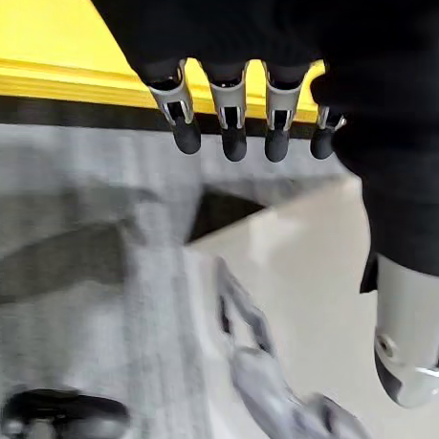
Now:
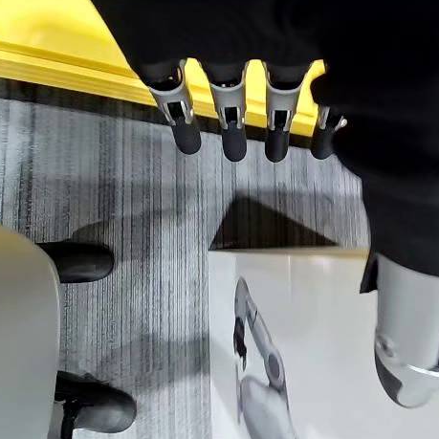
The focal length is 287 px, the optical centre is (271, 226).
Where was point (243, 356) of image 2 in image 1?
[229, 331]
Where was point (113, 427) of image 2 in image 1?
[107, 437]
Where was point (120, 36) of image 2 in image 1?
on the gripper
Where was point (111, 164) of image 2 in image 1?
[70, 173]
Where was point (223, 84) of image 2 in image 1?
on the gripper
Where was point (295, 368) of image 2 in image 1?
[278, 323]
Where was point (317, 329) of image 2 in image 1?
[290, 276]
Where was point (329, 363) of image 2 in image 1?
[306, 303]
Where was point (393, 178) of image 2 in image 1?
on the gripper
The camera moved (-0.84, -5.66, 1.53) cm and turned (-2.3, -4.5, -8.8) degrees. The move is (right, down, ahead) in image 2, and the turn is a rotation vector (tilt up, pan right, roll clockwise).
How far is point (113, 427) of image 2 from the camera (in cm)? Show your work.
Match in image 1: (107, 437)
Lens distortion: small
Without the rotation = (107, 437) rotated by (2.3, 4.5, 8.8) degrees = (112, 388)
Shift in y = 388 − 427 = -39 px
Pixels from centre = 388 − 226 = 162 px
Depth = (focal length × move down − pixels from centre × move ahead) / shift = (287 × (-5.66) − 162 × 1.53) / (-39) = (-1624.42 − 247.86) / (-39) = -1872.28 / (-39) = 48.0 cm
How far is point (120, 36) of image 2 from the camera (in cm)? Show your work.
Match in image 1: it moves with the camera, so can't triangulate
Depth by eye ≈ 7.2 cm
